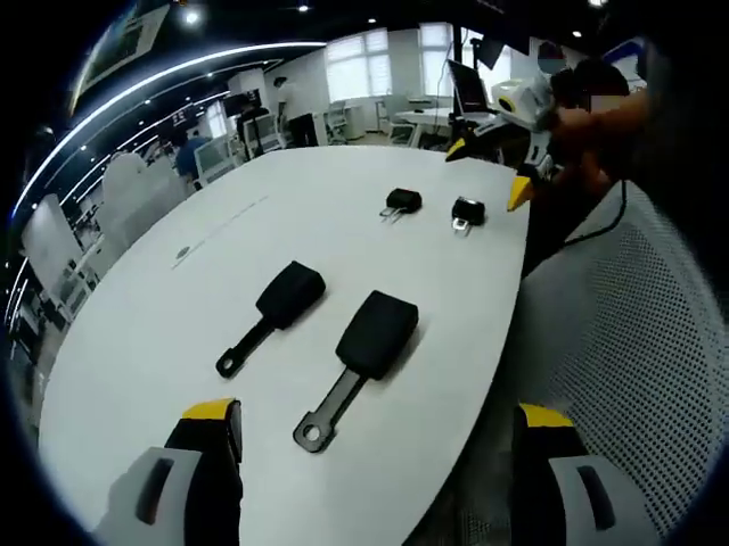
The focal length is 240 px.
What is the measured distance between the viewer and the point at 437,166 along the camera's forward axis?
0.460 meters

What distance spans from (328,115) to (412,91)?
143.3 centimetres

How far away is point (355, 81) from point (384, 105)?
730 millimetres

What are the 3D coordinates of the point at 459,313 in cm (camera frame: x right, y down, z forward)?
(8.1, 2.4, 22.1)

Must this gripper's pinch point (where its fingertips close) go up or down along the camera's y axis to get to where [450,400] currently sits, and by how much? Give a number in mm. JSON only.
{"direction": "down", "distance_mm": 30}

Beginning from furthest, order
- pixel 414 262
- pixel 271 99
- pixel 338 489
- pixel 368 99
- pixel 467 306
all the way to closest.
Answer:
pixel 368 99, pixel 271 99, pixel 414 262, pixel 467 306, pixel 338 489

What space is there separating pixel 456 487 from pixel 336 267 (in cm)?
25.1

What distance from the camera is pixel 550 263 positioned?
0.772 feet

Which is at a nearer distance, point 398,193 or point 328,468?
point 328,468

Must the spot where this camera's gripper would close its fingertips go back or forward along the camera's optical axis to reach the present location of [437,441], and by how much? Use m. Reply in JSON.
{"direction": "forward", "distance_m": 0.034}

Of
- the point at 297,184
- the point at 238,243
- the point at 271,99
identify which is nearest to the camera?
the point at 238,243

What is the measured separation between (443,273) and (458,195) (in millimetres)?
190

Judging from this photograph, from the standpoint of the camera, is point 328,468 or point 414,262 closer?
point 328,468

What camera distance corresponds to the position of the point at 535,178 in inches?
8.77

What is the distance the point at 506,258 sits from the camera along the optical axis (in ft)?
0.853

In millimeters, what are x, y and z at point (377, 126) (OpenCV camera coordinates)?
(45, -2815, 3524)

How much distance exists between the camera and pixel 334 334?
221mm

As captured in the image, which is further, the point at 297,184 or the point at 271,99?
the point at 271,99

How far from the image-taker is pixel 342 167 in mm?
497

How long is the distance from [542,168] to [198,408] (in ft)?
1.212

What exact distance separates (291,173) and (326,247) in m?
0.349

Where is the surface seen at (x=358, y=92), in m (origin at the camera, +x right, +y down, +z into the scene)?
(-0.290, -3.383, 3.152)

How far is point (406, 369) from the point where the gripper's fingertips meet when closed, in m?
0.080

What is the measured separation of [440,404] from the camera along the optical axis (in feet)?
0.552

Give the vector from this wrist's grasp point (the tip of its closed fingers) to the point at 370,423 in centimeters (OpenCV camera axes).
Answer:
(-0.7, 4.5, 4.9)

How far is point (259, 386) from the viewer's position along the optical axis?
0.628ft

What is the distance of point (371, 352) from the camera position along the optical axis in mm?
185
